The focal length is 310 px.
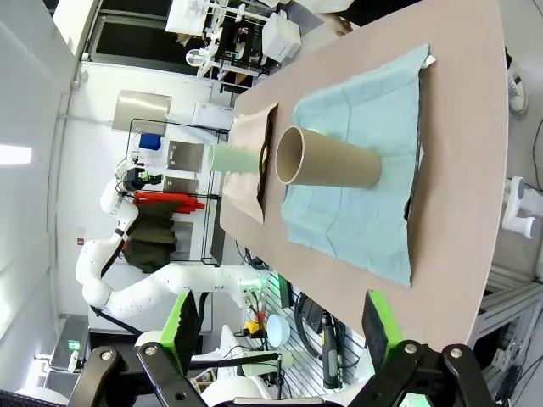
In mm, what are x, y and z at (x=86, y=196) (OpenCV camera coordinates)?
(-2675, -207, 3807)

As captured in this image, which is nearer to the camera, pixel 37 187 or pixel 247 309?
pixel 247 309

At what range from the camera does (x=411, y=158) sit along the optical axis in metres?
0.416

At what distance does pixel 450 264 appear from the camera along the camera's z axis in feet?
1.171

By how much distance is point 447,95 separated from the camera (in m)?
0.367

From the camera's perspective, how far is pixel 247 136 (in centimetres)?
107.5

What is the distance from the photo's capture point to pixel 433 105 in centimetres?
39.1

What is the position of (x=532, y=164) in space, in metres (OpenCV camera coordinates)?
(0.962, -0.172, 0.857)

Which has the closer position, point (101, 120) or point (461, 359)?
point (461, 359)

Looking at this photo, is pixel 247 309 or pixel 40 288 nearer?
pixel 247 309

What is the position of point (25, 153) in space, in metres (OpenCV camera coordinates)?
(-2.602, -0.601, 2.402)

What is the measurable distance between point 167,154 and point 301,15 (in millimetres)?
2639

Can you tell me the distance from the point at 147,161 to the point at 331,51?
3984mm

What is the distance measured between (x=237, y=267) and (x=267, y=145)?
566 millimetres

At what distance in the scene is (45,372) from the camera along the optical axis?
101.44 inches

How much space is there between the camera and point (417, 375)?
0.279ft

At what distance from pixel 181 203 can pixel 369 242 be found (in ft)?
13.337

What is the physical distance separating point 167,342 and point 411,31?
1.790 feet

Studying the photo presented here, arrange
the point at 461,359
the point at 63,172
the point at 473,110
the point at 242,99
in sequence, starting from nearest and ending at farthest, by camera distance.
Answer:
the point at 461,359 < the point at 473,110 < the point at 242,99 < the point at 63,172

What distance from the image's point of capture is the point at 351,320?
20.82 inches

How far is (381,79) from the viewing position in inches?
18.29

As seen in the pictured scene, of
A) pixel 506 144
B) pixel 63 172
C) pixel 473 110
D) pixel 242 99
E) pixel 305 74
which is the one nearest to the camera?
pixel 506 144

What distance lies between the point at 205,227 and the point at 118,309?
11.836 feet
